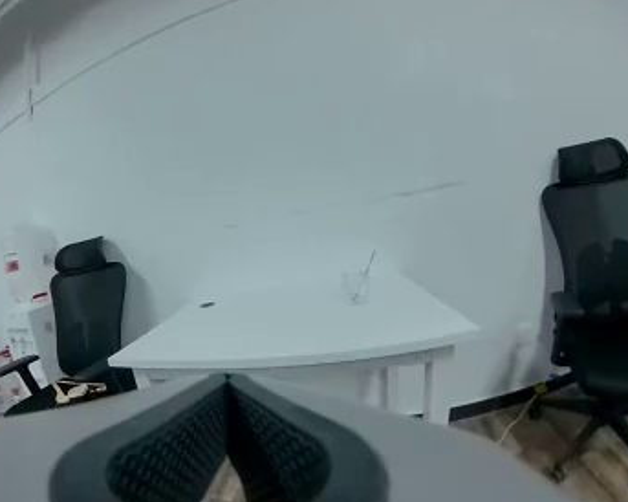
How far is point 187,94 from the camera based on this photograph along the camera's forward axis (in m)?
1.077

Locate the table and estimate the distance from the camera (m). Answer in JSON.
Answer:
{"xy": [310, 321], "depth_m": 0.765}

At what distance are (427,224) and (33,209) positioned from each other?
7.103 ft

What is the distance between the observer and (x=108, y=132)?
1.089 m

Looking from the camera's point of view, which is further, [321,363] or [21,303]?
[21,303]

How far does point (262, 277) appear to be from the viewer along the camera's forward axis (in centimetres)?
117.7

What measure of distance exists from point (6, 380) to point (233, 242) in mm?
1881

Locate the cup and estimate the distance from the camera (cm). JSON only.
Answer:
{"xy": [357, 283], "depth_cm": 87.6}

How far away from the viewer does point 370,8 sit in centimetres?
104.1

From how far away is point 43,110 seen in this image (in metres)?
1.055

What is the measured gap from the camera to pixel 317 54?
3.497 feet

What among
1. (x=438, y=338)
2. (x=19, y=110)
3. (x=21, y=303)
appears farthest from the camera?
(x=19, y=110)

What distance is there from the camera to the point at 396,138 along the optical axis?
1.112m

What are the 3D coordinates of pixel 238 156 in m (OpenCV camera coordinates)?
(-0.309, -0.408, 1.116)

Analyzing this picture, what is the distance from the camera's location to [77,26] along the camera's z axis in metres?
0.994

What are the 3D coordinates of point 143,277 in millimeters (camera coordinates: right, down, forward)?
(-823, 139, 1177)

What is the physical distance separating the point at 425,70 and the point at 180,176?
1182 millimetres

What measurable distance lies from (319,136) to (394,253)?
56.7cm

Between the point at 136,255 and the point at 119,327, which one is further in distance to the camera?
the point at 136,255
